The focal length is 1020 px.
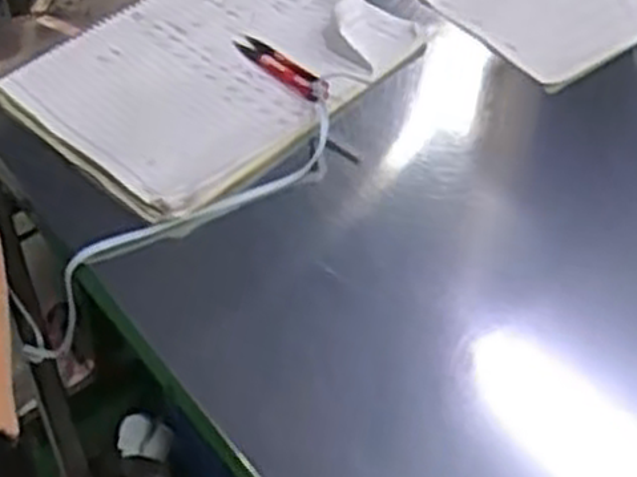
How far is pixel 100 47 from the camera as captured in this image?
2.624 feet

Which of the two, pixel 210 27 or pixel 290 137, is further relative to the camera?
pixel 210 27

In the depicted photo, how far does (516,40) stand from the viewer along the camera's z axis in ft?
2.696

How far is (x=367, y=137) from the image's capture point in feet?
2.539

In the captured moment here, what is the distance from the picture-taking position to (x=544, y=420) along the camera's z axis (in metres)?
1.960

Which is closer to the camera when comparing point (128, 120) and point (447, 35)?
point (128, 120)

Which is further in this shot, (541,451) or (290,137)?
(541,451)

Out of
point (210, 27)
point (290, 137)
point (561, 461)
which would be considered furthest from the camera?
point (561, 461)

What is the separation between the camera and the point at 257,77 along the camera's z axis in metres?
0.793

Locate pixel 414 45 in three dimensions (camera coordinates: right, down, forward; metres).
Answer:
(0.075, -0.151, 0.806)

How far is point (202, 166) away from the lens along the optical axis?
72.1 centimetres

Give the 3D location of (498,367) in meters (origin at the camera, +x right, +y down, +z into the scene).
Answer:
(0.335, 0.242, 1.970)

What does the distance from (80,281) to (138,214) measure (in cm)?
6.1

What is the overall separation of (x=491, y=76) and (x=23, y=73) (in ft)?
1.218

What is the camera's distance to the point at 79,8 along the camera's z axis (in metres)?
0.858

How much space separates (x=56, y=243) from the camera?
2.257 ft

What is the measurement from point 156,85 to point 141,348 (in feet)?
0.777

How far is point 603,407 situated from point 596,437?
0.064 meters

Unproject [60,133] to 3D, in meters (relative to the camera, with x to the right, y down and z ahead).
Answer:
(-0.193, -0.078, 0.749)

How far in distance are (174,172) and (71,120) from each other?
0.098 metres

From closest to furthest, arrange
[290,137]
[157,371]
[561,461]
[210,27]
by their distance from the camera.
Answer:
[157,371], [290,137], [210,27], [561,461]

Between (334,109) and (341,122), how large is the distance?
11 mm

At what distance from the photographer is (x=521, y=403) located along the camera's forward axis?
1971 mm
